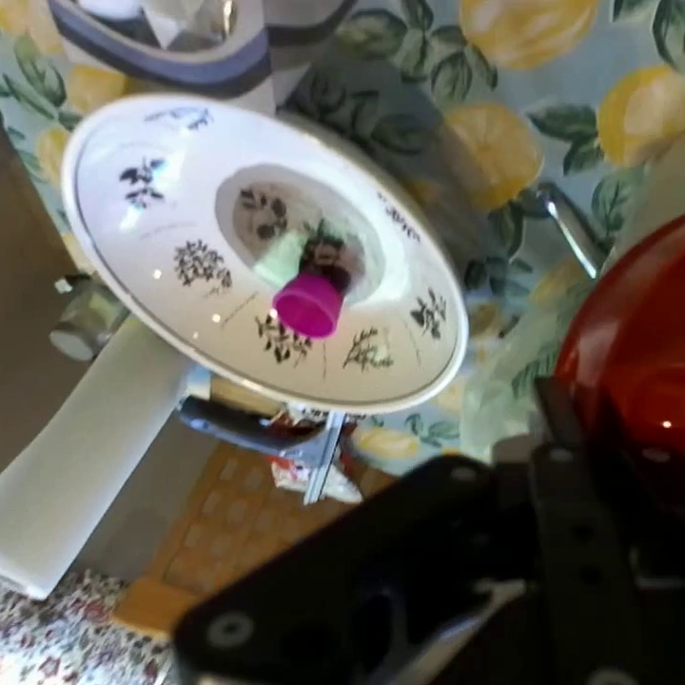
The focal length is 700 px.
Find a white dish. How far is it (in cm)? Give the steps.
Location: (204, 182)
Edges: (77, 126), (456, 370)
Size in the image = sqrt((456 - 77)^2 + (370 - 126)^2) = 451 px
Physical size ≈ 32.7 cm
Depth = focal length * physical size / size in the image = 700 * 32.7 / 451 = 50.8 cm
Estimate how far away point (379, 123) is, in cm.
47.0
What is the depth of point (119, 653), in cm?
166.3
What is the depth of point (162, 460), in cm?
184.7
